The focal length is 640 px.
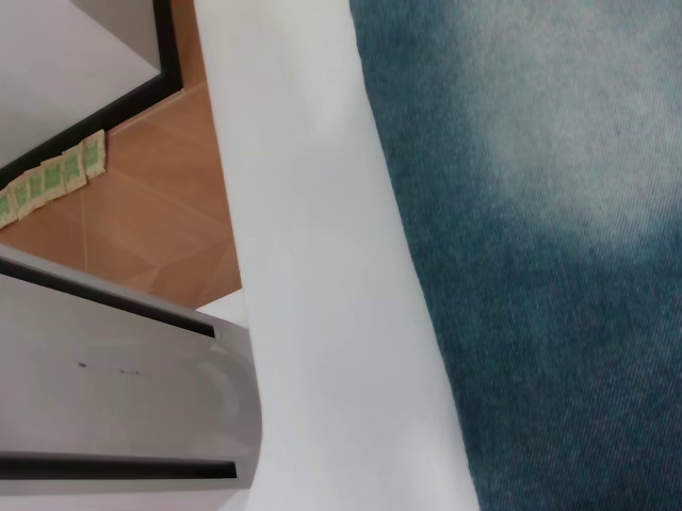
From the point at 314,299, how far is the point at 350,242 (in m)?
0.03

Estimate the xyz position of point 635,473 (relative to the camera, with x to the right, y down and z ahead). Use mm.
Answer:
(89, 67, 201)

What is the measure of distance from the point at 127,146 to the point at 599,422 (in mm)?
1423

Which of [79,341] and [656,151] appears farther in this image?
[79,341]

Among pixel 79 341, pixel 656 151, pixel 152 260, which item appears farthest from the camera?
pixel 152 260

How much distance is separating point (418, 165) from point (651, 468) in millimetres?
137

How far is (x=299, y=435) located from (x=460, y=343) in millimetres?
73

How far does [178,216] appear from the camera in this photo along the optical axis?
1.34 metres

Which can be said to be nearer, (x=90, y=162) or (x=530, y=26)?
(x=530, y=26)

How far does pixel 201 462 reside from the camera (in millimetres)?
593

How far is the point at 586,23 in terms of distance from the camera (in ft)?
0.82

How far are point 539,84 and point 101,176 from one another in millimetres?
1391

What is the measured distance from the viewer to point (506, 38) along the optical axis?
10.38 inches

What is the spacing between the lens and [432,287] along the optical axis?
24.6cm

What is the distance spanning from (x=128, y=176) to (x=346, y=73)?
4.109ft

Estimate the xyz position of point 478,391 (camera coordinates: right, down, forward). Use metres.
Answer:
(0.046, 0.047, 0.228)

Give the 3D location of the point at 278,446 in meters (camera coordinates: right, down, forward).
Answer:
(-0.027, 0.075, 0.256)

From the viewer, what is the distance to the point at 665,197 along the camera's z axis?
22.0cm

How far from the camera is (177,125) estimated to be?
4.664ft

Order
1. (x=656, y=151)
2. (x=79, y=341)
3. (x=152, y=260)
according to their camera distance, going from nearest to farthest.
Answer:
(x=656, y=151)
(x=79, y=341)
(x=152, y=260)

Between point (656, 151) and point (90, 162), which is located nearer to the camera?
point (656, 151)

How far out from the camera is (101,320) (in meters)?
0.55

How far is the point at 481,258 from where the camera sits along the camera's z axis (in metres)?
0.24
